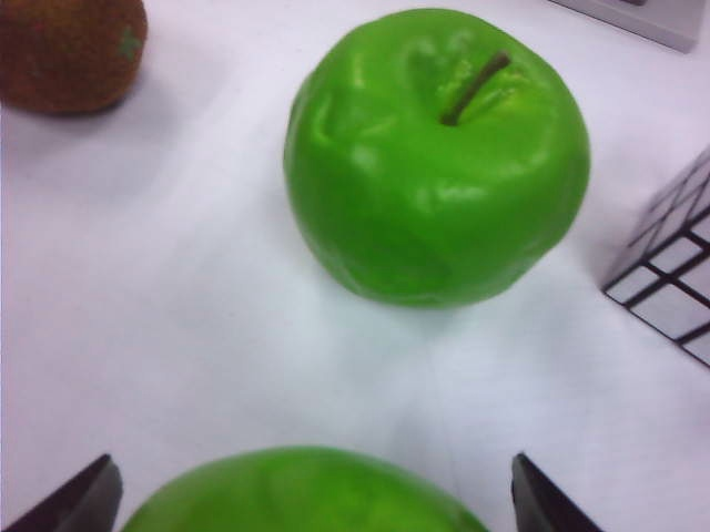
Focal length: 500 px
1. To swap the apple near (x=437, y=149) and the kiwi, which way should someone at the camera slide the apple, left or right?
left
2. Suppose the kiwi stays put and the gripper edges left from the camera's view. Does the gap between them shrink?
yes
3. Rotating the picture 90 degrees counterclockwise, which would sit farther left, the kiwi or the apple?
the kiwi
